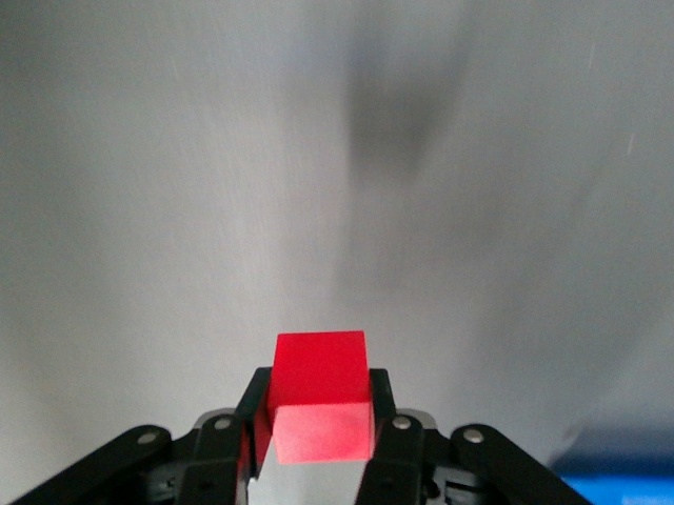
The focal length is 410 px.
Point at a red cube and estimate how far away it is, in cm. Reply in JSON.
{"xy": [319, 405], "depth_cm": 13.0}
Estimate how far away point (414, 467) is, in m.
0.09
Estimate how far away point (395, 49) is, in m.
0.19
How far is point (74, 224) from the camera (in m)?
0.24
